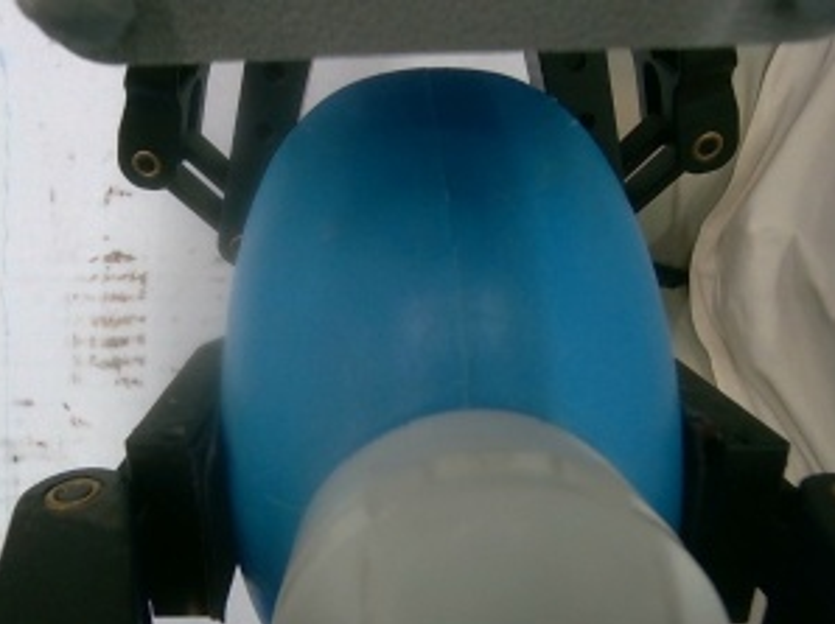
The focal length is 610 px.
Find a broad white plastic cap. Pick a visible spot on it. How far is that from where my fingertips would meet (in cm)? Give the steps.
Where the fingertips would meet: pixel (419, 376), depth ~ 11.4 cm
Broad white plastic cap: pixel (488, 561), depth ~ 5.2 cm
Forward = object depth - fingertip depth = 5.2 - 11.4 = -6.2 cm
Right of the fingertips ~ 0.1 cm
Down from the fingertips ~ 1.2 cm
Straight-line distance = sqrt(forward**2 + right**2 + down**2) = sqrt((-6.2)**2 + 0.1**2 + 1.2**2) = 6.3 cm
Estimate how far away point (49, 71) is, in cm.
31.1
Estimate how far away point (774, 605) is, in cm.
7.0
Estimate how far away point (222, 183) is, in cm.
11.7
